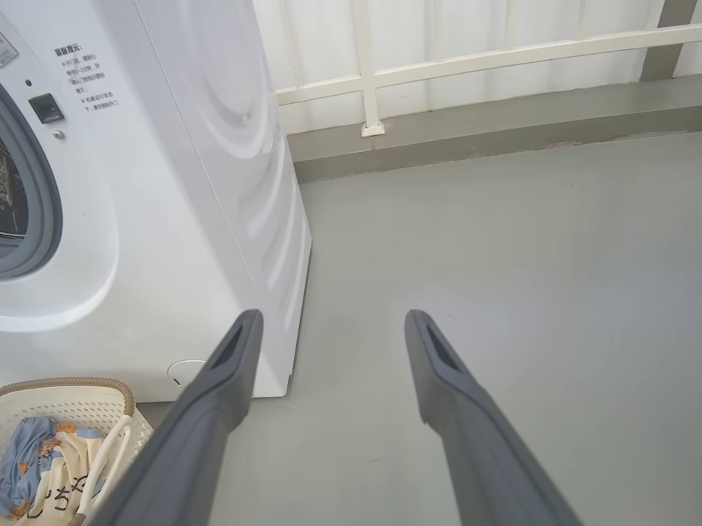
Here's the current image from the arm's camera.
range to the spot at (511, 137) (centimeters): 100.5
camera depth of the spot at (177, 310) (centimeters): 40.0
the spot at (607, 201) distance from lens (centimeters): 79.0
